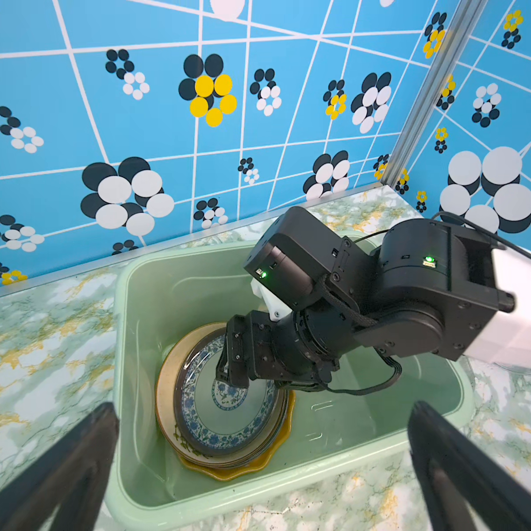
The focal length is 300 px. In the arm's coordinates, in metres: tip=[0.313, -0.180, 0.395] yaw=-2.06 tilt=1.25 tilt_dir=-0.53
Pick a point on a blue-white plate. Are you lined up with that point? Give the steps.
Blue-white plate: at (227, 413)
Spot straight below the gripper: (227, 503)
Error right in the picture ≈ 0.001 m
Error up in the picture ≈ 0.108 m
Picture right, in the arm's axes = (cos(yaw), sin(yaw)) = (cos(-2.06), sin(-2.06)) = (-0.470, -0.883)
Picture up, in the arm's axes = (-sin(yaw), cos(yaw)) = (0.883, -0.470)
Move = error right · picture right + error up · picture up = 0.001 · (-0.470, -0.883) + 0.108 · (0.883, -0.470) = (0.095, -0.052) m
Goal = tip + move = (0.313, -0.180) + (0.095, -0.052) = (0.408, -0.232) m
Distance to move = √(0.095² + (-0.052)²) = 0.108 m
Lined up (within 0.02 m)? 0.108 ≥ 0.02, so no
